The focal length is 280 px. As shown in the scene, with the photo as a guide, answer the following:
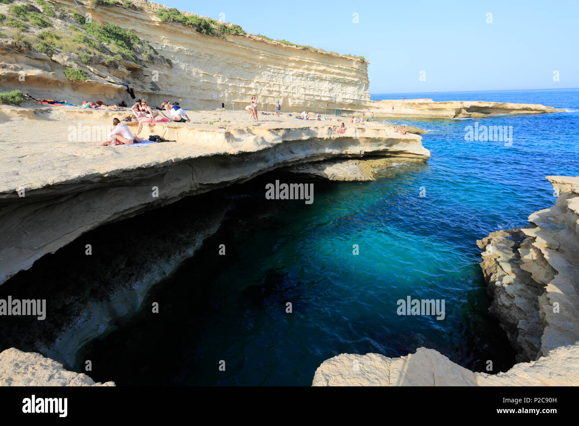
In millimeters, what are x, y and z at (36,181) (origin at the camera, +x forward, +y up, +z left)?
(5707, 648, 5146)

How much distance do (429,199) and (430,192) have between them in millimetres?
1423

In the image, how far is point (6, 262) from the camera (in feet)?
19.5

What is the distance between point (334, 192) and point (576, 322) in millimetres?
13543

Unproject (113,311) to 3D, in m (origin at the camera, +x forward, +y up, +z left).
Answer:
(8.73, -3.06, 5.49)

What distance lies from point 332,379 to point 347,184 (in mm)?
16936

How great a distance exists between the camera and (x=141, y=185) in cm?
909

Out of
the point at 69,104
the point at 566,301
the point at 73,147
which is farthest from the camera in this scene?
the point at 69,104

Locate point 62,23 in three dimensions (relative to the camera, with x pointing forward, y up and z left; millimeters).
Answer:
(20078, 13541, 16253)

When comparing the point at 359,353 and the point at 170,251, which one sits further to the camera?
the point at 170,251

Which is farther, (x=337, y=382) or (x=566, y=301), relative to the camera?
(x=566, y=301)

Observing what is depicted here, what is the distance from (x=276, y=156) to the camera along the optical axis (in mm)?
15625

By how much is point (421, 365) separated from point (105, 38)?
94.6 feet

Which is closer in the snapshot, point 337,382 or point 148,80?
point 337,382

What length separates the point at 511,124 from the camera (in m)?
50.1

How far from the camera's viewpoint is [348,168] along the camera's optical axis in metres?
21.0

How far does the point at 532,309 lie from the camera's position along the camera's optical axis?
8211 mm

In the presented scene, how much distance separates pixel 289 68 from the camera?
112ft

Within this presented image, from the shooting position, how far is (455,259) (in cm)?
1184

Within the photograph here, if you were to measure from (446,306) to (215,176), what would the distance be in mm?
9993

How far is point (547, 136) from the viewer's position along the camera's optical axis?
38.9 meters

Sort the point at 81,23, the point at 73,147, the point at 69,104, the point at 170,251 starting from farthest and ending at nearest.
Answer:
the point at 81,23
the point at 69,104
the point at 170,251
the point at 73,147

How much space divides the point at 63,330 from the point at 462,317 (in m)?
11.8
